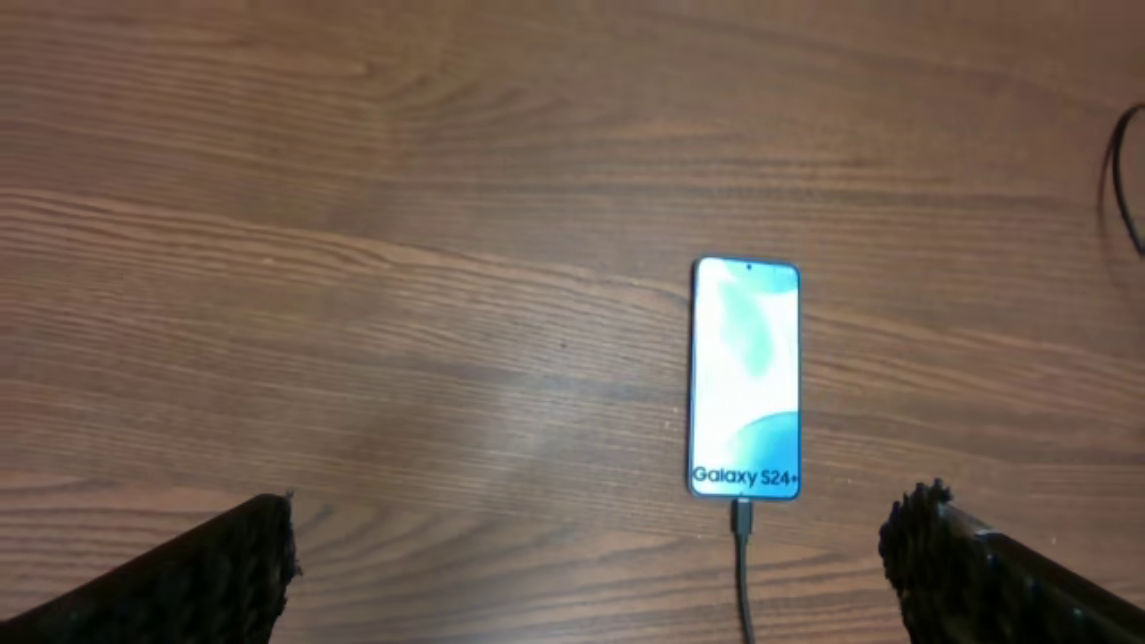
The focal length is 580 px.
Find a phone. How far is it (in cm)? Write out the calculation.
Location: (745, 466)
Edge pixels: (744, 260), (744, 496)
Size in the image = 496 - 260 = 236 px
True size: about 15.5 cm
Distance = focal length * true size / size in the image = 580 * 15.5 / 236 = 38.1 cm
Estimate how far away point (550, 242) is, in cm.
38.6
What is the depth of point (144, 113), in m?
0.362
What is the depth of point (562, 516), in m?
0.358
